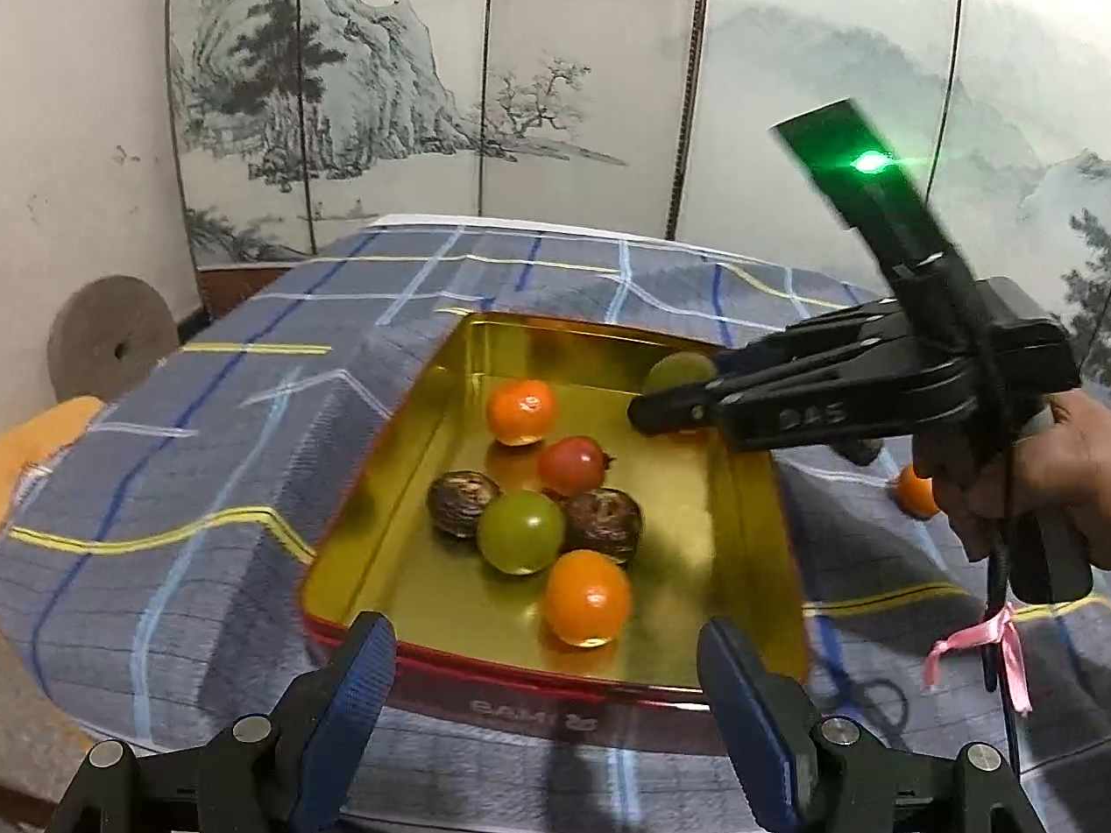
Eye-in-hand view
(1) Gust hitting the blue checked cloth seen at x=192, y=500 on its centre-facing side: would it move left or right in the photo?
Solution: left
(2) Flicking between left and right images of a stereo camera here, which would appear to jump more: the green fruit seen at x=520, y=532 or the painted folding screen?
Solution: the green fruit
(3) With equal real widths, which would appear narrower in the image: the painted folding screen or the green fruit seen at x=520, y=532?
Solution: the painted folding screen
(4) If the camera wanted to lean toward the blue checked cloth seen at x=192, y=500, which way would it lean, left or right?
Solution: left
